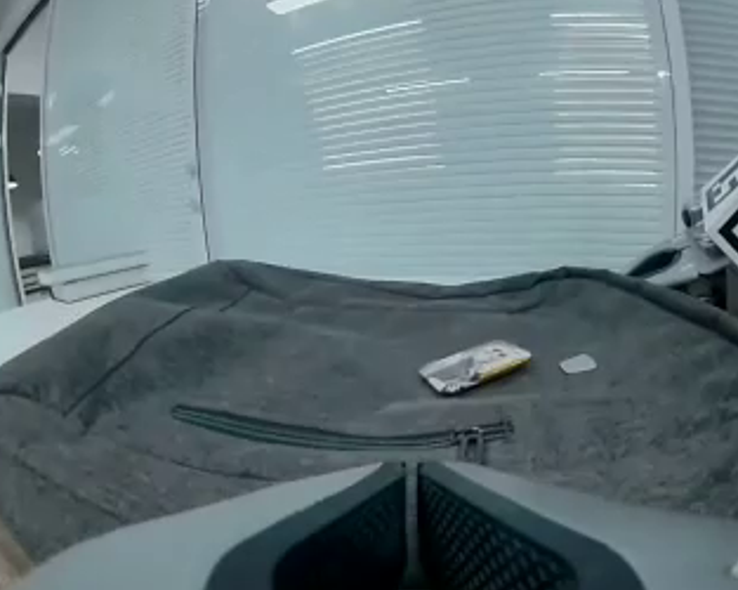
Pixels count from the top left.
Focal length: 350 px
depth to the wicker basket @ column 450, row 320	Wicker basket not found.
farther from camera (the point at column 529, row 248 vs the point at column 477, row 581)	The point at column 529, row 248.
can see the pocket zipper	Yes.
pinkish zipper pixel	Not in the image.
